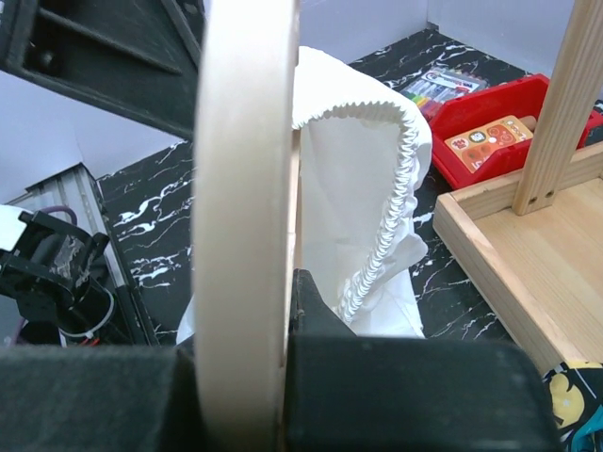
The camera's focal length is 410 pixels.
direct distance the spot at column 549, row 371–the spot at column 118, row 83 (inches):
15.3
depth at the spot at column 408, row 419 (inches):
1.2
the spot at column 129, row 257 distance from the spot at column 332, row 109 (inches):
18.2
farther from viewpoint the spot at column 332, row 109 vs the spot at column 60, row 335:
spot at column 60, row 335
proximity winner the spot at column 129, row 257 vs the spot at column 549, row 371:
spot at column 549, row 371
